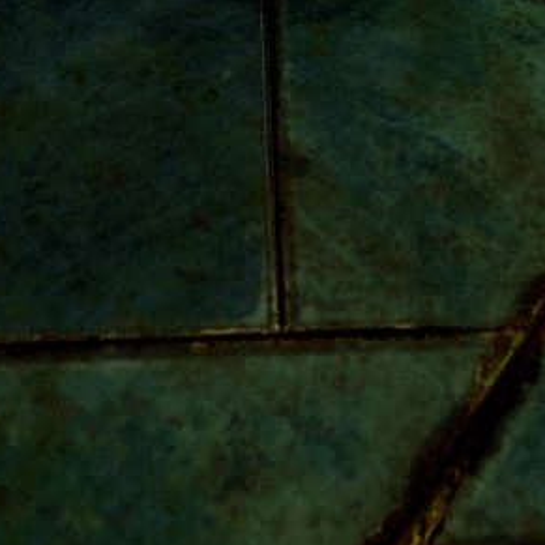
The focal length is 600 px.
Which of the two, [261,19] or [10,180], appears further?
[261,19]

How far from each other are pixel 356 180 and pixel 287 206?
0.26 m

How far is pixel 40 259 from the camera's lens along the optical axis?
202 cm

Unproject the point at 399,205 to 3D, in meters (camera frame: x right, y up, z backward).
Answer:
(0.45, 0.24, -2.03)

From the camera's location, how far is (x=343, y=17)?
2415 millimetres

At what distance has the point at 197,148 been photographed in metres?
2.16

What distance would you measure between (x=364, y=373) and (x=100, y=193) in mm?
1049

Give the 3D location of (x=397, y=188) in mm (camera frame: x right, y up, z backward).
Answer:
(446, 300, -2061)

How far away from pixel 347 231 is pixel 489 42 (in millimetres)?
1121

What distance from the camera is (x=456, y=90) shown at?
223 centimetres

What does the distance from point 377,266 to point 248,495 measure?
730 mm

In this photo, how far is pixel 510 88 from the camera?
2222 millimetres

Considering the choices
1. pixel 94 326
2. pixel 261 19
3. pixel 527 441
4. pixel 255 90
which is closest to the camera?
pixel 527 441

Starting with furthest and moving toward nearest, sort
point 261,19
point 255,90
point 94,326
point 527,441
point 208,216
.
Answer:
point 261,19, point 255,90, point 208,216, point 94,326, point 527,441

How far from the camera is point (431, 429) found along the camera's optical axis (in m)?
1.75

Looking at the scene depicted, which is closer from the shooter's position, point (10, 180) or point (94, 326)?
point (94, 326)

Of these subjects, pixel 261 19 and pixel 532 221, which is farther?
pixel 261 19

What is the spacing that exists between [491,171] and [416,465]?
40.1 inches

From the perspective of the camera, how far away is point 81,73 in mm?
2327

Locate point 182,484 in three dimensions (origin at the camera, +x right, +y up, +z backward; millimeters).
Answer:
(-210, -516, -1741)

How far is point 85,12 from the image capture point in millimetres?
2469

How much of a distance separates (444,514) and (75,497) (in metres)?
0.94

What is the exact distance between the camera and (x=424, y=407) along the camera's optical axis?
1773 mm
